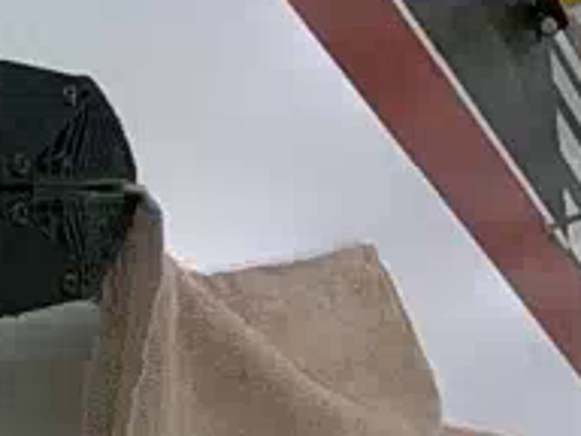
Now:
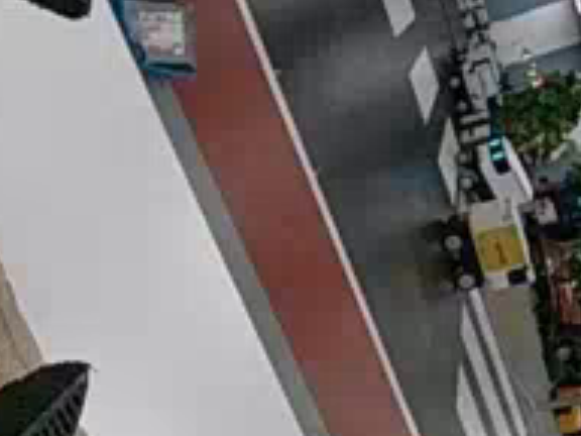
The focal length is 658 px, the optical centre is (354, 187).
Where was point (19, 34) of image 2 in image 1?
out of view
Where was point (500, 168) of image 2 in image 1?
out of view
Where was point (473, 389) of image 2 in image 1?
[575, 131]
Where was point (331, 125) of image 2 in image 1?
out of view
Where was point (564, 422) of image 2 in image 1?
out of view
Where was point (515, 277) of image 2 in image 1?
out of view
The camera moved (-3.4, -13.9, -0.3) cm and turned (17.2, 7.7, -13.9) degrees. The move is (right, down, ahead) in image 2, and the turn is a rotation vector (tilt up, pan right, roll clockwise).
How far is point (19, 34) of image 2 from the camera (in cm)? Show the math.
Match in image 1: out of view, so can't triangulate
Depth by eye ≈ 36.1 cm
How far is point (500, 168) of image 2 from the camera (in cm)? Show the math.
Match in image 1: out of view, so can't triangulate
Depth by eye ≈ 745.1 cm
